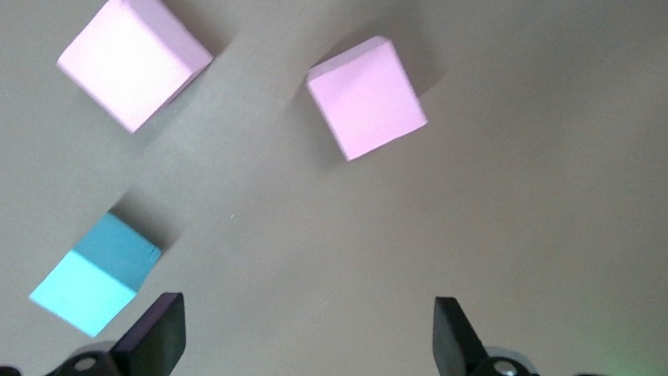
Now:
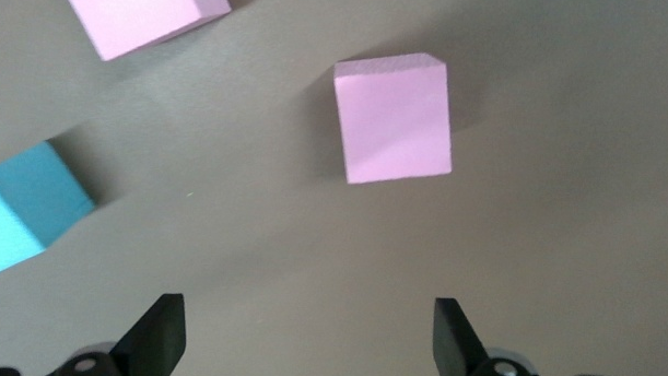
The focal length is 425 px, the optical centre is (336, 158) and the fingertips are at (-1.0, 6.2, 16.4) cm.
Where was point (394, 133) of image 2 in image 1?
[369, 108]
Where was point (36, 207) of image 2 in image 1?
[119, 263]
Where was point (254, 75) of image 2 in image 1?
[249, 103]
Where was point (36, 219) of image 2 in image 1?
[122, 272]
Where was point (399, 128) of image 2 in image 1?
[372, 103]
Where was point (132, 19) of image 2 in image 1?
[142, 93]
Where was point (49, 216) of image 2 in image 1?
[131, 268]
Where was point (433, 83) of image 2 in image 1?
[385, 59]
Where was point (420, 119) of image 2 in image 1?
[386, 90]
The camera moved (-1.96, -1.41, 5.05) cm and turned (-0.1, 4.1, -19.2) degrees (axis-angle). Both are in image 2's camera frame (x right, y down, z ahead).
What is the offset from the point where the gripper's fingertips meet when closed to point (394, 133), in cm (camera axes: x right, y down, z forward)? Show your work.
In image 1: (369, 108)
Lens distortion: small
Corrected for the turn = (369, 108) rotated by (0.1, -4.1, 19.2) degrees = (354, 116)
Parallax in x = 354 − 394 = -40 px
Pixels from centre = 354 − 336 = 18 px
Depth = (focal length × move right − pixels from centre × move ahead) ÷ parallax = (425 × (-1.96) − 18 × 5.05) ÷ (-40) = (-833 − 90.9) ÷ (-40) = -923.9 ÷ (-40) = 23.1 cm
Right of the camera = (x − centre x) × depth ÷ focal length = (394 − 336) × 23.1 ÷ 425 = 3.2 cm
Down from the camera = (y − centre y) × depth ÷ focal length = (133 − 158) × 23.1 ÷ 425 = -1.4 cm
Offset = (right, down, depth) − fingertips = (3.2, -1.4, 23.1) − (-1.0, 6.2, 16.4) = (4.2, -7.6, 6.7) cm
Would the fingertips close on that exact spot? no
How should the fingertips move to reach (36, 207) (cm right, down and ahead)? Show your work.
In image 1: (119, 263)
Lens distortion: small
Corrected for the turn = (119, 263) rotated by (0.1, -4.1, 19.2) degrees = (56, 181)
Parallax in y = 181 − 207 = -26 px
Pixels from centre = 181 − 158 = 23 px
Depth = (focal length × move down − pixels from centre × move ahead) ÷ parallax = (425 × (-1.41) − 23 × 5.05) ÷ (-26) = (-599.25 − 116.15) ÷ (-26) = -715.4 ÷ (-26) = 27.5 cm
Right of the camera ≈ -19.7 cm
Down from the camera ≈ 3.2 cm
Offset = (right, down, depth) − fingertips = (-19.7, 3.2, 27.5) − (-1.0, 6.2, 16.4) = (-18.7, -3.0, 11.1) cm
Would the fingertips close on that exact spot? no
